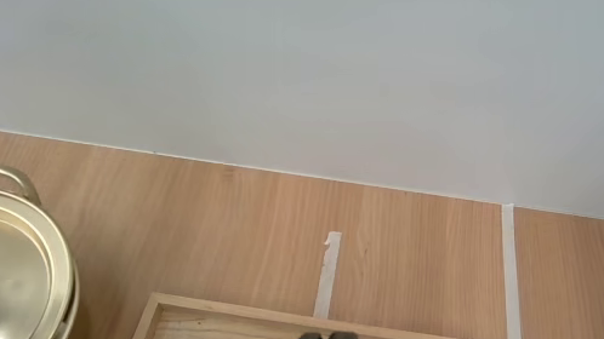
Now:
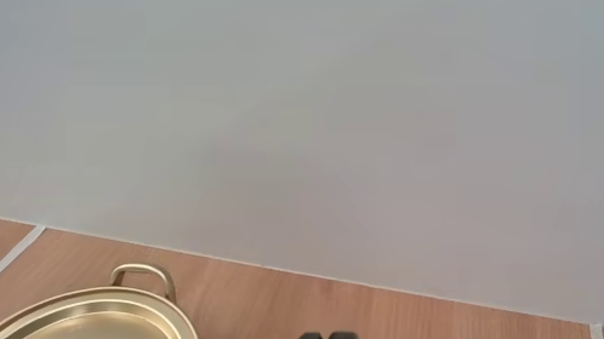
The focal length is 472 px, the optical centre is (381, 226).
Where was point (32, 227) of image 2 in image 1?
out of view
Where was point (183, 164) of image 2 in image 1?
[22, 37]
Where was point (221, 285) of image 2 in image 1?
[108, 177]
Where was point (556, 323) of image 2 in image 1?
[468, 205]
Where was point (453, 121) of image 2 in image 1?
out of view
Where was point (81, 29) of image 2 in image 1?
out of view
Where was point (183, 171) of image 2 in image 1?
[26, 46]
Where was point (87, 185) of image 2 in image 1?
out of view
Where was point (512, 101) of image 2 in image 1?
out of view
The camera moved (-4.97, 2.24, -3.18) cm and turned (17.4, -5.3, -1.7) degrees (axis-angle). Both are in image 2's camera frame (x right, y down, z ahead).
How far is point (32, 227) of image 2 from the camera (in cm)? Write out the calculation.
Match in image 1: out of view, so can't triangulate
Depth ≈ 53.6 cm
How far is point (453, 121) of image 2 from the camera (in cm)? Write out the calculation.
Match in image 1: out of view, so can't triangulate
Depth ≈ 35.6 cm
